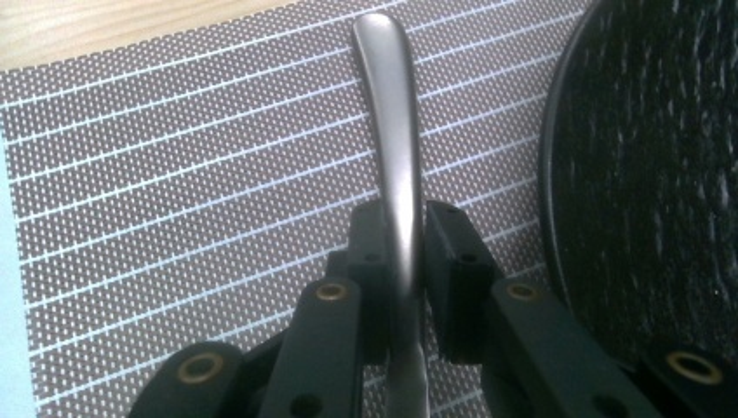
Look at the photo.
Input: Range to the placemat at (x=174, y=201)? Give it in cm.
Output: about 11.3 cm
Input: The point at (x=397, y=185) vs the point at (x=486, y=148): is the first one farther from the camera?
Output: no
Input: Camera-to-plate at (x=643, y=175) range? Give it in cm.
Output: about 10.6 cm
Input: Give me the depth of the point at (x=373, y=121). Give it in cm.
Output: about 11.0 cm
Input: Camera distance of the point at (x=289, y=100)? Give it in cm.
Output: about 12.2 cm
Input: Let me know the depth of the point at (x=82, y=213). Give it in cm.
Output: about 11.1 cm
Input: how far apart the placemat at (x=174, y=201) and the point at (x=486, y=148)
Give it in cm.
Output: about 9.8 cm
